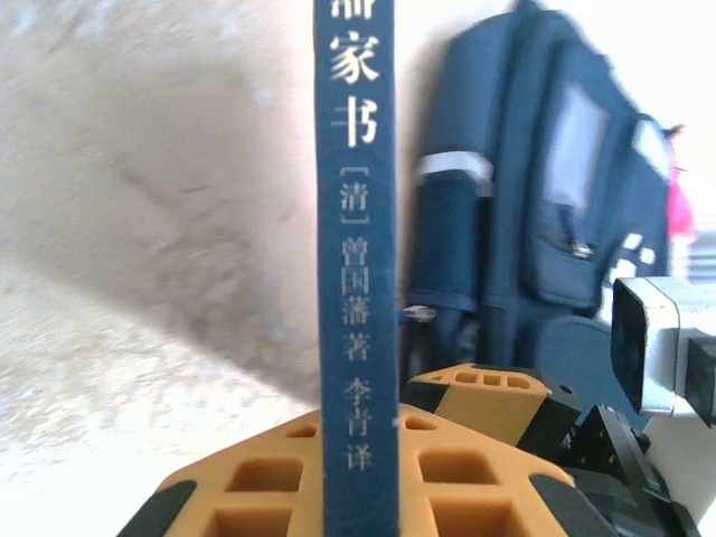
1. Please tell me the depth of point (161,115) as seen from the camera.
16.3 cm
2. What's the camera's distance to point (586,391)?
27.5 cm
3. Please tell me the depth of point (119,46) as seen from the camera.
15.4 cm
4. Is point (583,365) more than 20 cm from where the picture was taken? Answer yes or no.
Yes
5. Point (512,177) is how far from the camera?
24.2 cm
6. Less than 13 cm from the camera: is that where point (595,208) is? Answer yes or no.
No
